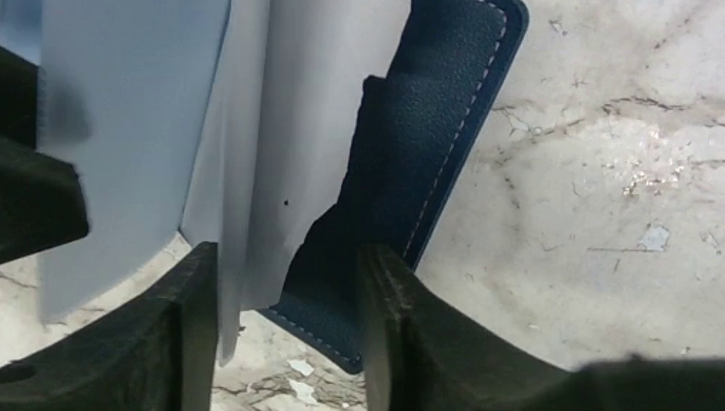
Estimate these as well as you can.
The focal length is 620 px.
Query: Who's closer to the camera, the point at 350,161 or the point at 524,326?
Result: point at 350,161
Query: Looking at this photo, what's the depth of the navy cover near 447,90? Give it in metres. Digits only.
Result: 0.151
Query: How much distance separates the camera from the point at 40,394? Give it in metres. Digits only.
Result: 0.060
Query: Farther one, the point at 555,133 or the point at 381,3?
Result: point at 555,133
